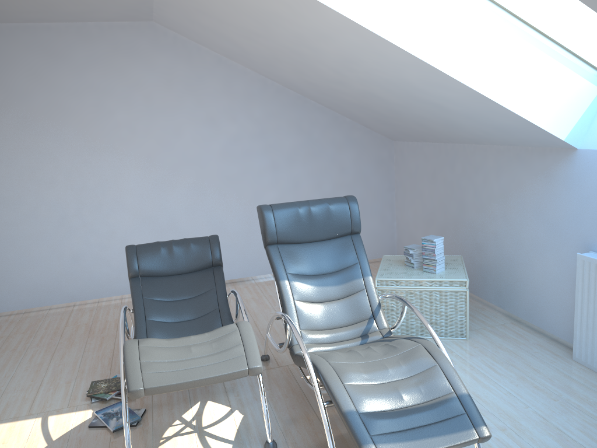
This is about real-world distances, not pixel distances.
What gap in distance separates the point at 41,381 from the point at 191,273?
1393 mm

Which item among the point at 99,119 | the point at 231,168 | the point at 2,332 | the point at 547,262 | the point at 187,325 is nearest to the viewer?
the point at 187,325

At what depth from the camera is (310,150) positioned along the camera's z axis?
6.10m

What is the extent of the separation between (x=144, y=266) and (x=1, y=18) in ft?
9.48

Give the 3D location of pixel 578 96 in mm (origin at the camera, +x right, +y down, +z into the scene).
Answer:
(1930, -878, 3562)

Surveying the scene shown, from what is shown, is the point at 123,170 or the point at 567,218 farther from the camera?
the point at 123,170

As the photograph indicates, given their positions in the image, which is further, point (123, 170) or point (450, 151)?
point (123, 170)

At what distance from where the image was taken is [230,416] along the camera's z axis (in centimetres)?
331

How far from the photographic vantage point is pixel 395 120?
5.19 metres

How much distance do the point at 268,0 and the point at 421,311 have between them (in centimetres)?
263

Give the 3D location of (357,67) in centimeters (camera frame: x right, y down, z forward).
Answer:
(45, -119, 396)

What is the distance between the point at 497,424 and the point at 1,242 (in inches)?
194

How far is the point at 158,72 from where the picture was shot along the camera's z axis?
18.0ft

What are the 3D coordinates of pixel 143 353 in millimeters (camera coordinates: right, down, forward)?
(-793, 662, 2650)

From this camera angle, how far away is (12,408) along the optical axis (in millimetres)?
3594

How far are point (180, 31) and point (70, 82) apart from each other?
124 cm

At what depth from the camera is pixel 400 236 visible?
6.49 meters

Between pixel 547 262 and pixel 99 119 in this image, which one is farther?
pixel 99 119

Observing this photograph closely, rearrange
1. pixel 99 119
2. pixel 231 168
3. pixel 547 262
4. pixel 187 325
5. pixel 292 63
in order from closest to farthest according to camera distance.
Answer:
pixel 187 325
pixel 547 262
pixel 292 63
pixel 99 119
pixel 231 168

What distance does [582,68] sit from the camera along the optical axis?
353 centimetres

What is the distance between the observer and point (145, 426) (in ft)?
10.7

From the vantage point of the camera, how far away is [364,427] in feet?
7.81

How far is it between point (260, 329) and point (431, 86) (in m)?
2.53
